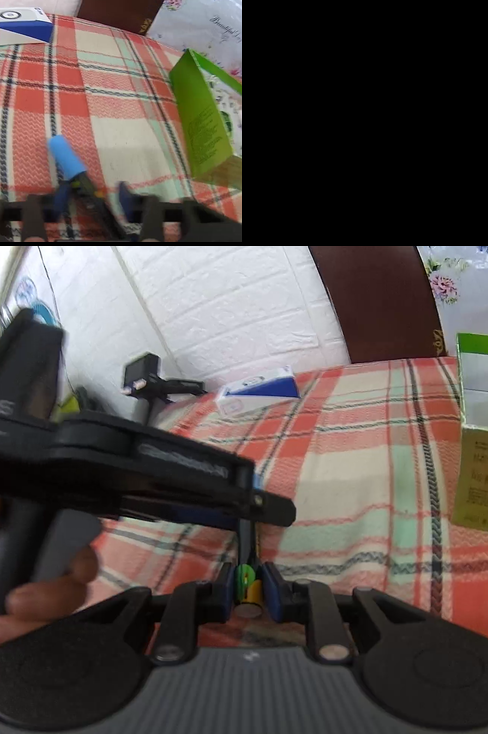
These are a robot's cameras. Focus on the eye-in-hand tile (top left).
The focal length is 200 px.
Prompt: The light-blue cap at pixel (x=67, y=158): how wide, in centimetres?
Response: Maybe 1.8 centimetres.

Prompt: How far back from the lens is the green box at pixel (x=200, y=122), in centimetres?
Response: I'd say 21.6 centimetres.

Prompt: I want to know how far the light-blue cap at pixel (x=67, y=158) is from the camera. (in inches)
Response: I'd estimate 6.0 inches.

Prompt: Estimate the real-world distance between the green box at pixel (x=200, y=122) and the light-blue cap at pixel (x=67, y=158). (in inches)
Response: I'd say 6.6 inches.

